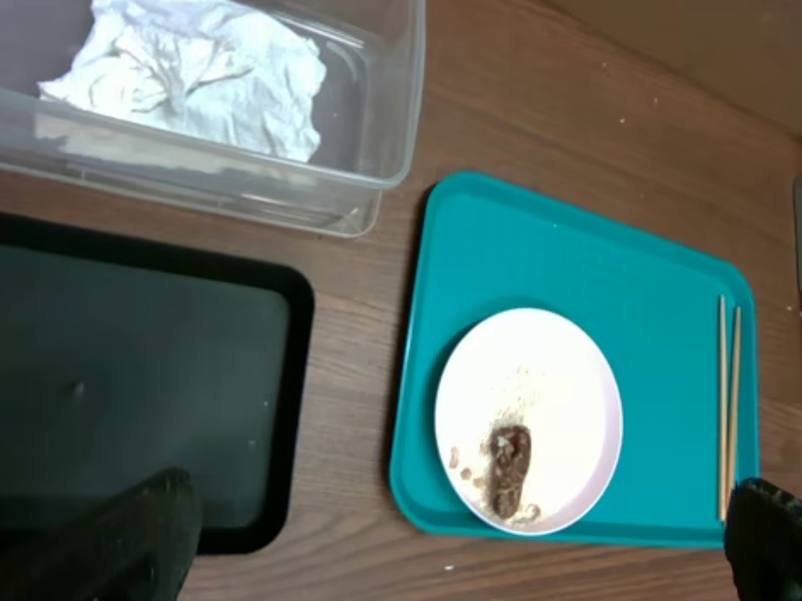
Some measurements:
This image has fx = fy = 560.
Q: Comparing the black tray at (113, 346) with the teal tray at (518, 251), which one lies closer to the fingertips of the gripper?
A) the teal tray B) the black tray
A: B)
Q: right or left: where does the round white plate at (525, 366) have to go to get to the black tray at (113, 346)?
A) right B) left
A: B)
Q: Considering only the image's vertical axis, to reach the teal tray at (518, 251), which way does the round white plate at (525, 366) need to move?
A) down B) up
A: B)
